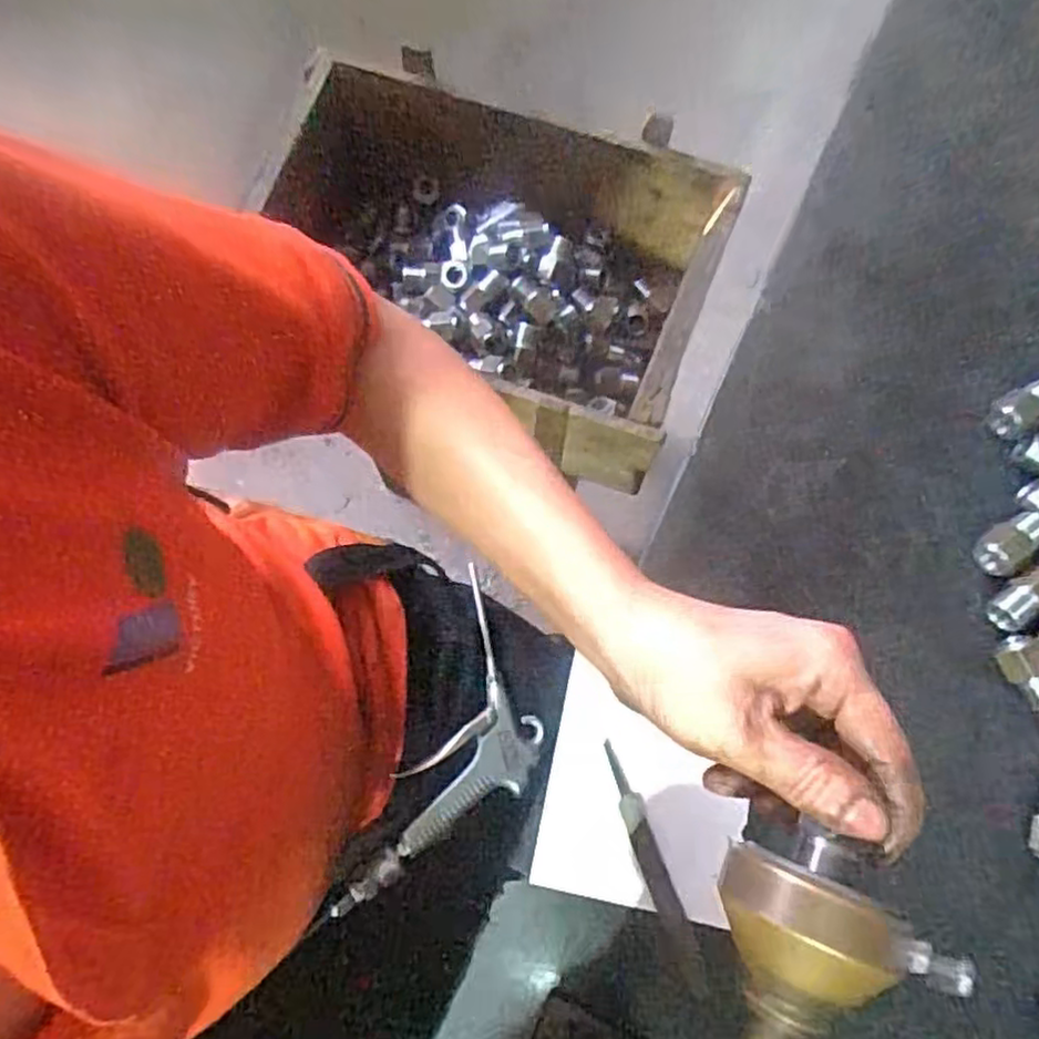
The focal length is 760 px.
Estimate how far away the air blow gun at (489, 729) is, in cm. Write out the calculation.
Opposite edges: (476, 569), (329, 921)
Real span ≈ 26.8 cm
Span in the image = √((476 - 329)² + (921 - 569)²) = 381 px
Depth = focal length · real span / span in the image = 760 · 26.8 / 381 = 53.5 cm
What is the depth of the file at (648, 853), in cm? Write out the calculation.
Opposite edges: (607, 740), (702, 997)
Real span ≈ 14.6 cm
Span in the image = √((702 - 607)² + (997 - 740)²) = 274 px
Depth = focal length · real span / span in the image = 760 · 14.6 / 274 = 40.5 cm
